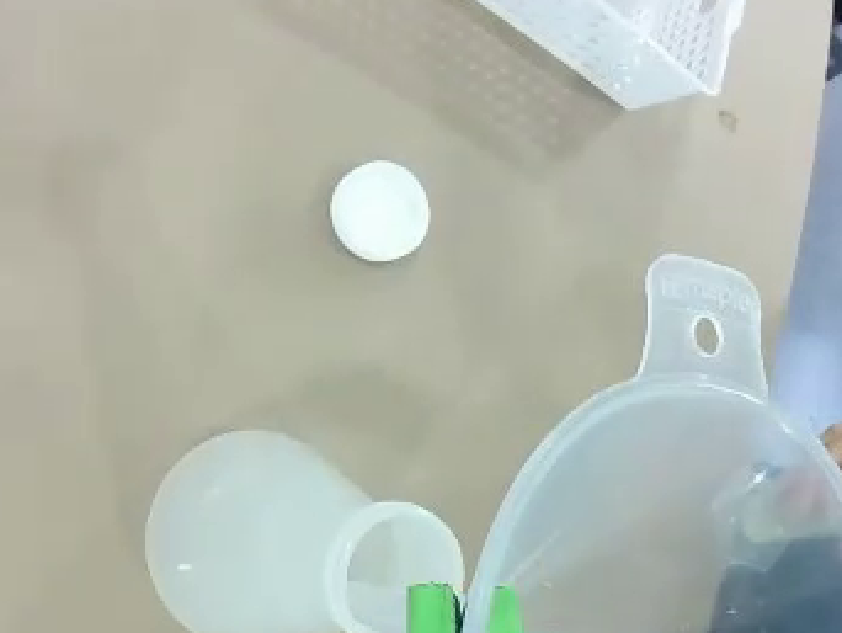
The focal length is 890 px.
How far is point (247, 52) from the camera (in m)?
0.436
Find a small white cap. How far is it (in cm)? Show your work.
Position in the image: (377, 200)
Opposite edges: (358, 167), (403, 257)
Size in pixels = √((403 - 358)² + (257 - 167)²) = 101 px
Actual size ≈ 5.4 cm
Depth = focal length × actual size / size in pixels = 890 × 5.4 / 101 = 47.6 cm
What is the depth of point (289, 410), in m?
0.439
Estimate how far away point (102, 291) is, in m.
0.395
